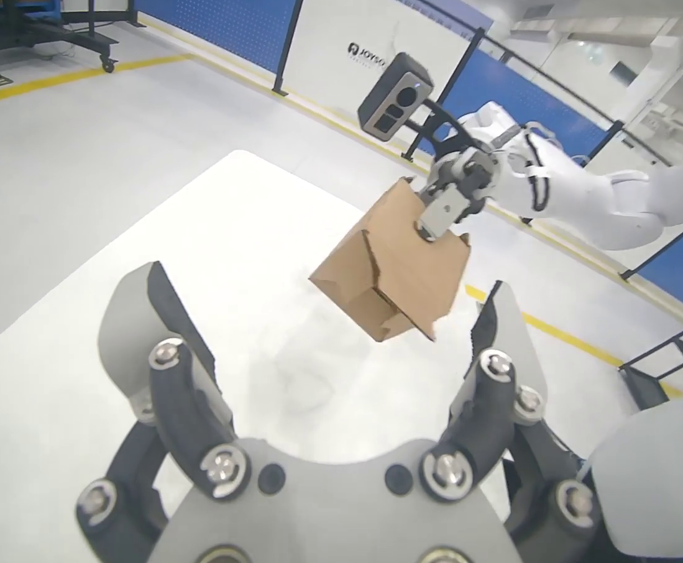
Which object, point (179, 112) or point (162, 233), has more distance to the camera?
Answer:
Point (179, 112), I'd say.
Please tell me the depth of point (653, 394) as seen from the camera.
Answer:
Approximately 5.8 ft.
How far does point (406, 344) lie from the point of view of this shot?
Answer:
I'd estimate 1.6 ft.
